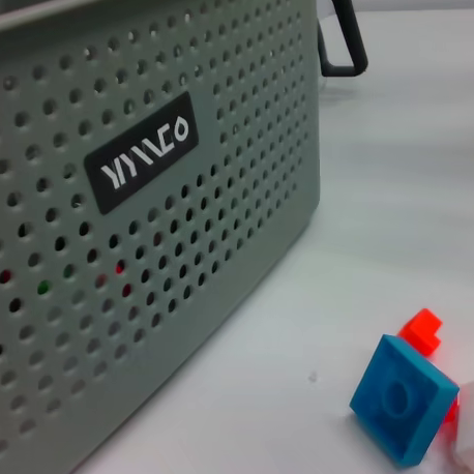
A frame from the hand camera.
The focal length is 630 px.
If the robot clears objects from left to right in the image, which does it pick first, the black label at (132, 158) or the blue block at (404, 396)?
the black label
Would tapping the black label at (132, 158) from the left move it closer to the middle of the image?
yes
